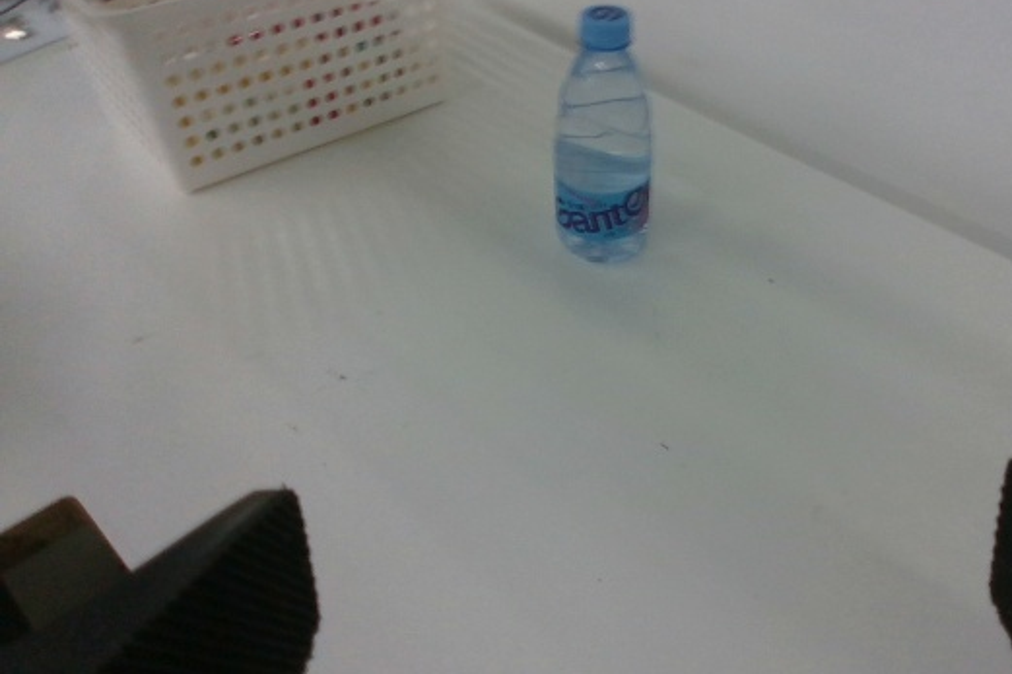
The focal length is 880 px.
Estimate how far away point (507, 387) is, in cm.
52.7
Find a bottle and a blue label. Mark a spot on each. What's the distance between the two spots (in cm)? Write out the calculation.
Bottle: at (603, 152), depth ≈ 55.7 cm
Blue label: at (597, 216), depth ≈ 58.7 cm
Gap in the image plane ≈ 3.7 cm
Depth gap = 58.7 − 55.7 = 3.0 cm
Straight-line distance = √(gap in the image plane² + depth gap²) = √(3.7² + 3.0²) = 4.8 cm
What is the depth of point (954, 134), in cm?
67.4
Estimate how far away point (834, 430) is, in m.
0.52
